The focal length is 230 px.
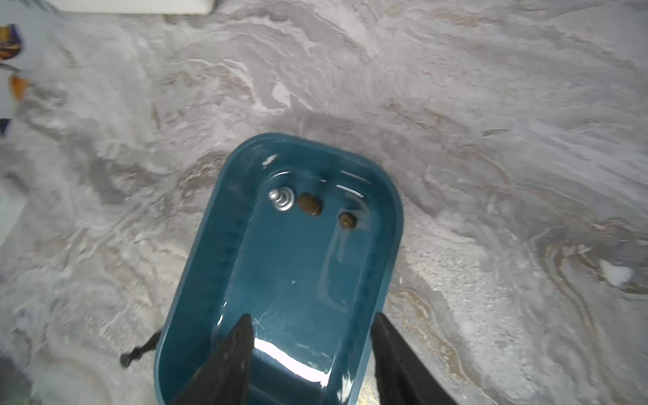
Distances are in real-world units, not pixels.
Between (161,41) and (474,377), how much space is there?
532 millimetres

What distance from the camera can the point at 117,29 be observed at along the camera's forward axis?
35.1 cm

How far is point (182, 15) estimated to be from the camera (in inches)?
13.14

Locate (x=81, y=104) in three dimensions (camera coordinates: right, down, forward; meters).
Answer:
(-0.348, -0.131, 0.338)

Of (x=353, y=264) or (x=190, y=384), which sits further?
(x=353, y=264)

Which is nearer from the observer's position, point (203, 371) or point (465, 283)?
point (203, 371)

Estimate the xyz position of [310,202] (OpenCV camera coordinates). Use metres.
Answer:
(-0.004, 0.004, 0.219)

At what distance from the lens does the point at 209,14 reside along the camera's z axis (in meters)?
0.325

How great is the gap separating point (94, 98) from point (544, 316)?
596 millimetres

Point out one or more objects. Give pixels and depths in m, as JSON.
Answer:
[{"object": "storage box", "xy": [298, 266], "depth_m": 0.242}]

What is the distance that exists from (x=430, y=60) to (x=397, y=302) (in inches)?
9.81

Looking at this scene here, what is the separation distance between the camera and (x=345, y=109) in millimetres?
265

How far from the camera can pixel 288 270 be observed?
0.799 feet

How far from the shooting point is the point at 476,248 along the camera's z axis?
21.8 centimetres

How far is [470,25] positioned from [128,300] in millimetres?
501

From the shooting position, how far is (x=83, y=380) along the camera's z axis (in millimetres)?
267

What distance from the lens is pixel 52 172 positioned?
0.327 metres

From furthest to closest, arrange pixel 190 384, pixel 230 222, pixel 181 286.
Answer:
pixel 230 222 → pixel 181 286 → pixel 190 384
